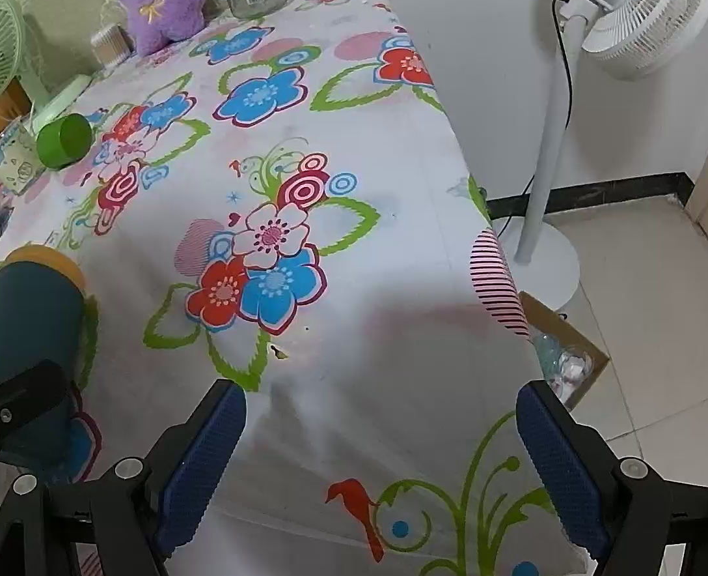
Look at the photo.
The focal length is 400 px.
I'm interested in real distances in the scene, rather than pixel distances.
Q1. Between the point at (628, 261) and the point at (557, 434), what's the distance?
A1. ~107.5 cm

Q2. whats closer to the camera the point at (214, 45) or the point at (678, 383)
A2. The point at (214, 45)

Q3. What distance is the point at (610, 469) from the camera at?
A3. ~6.8 cm

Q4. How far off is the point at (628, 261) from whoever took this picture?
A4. ~90.0 cm

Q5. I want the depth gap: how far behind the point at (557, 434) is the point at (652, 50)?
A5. ~25.6 cm

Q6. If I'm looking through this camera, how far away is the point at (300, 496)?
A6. ~12.7 cm

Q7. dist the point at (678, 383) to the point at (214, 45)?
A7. ~111.6 cm

